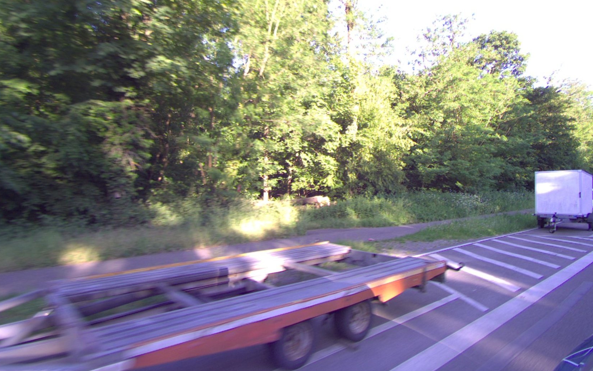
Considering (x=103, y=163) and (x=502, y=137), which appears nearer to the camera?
(x=103, y=163)

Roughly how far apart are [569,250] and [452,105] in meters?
18.0

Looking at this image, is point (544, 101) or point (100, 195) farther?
point (544, 101)

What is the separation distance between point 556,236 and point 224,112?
35.0 ft

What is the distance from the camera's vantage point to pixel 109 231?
28.4ft

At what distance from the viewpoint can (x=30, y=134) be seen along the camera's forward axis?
27.9ft

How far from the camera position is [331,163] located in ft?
64.5

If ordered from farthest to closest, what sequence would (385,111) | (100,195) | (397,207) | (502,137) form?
(502,137) → (385,111) → (397,207) → (100,195)

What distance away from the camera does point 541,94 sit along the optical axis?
35.4 m

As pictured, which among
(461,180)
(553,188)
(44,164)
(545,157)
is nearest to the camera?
(44,164)

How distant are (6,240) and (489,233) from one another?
12.9m

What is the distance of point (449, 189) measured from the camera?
22.8 m

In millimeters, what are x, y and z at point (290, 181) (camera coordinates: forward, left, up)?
(23914, 407, 232)

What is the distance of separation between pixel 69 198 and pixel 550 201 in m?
15.7

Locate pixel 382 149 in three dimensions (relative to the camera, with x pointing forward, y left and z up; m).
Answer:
(20.50, -4.96, 1.97)

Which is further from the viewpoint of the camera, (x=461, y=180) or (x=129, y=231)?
(x=461, y=180)

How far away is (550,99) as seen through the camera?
35905 mm

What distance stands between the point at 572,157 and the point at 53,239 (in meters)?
42.7

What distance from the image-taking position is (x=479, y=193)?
21457 millimetres

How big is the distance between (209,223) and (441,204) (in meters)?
13.1

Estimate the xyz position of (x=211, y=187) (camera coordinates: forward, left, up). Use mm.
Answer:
(12992, 3130, -70)

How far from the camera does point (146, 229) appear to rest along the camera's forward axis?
915 centimetres

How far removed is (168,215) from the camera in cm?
1104
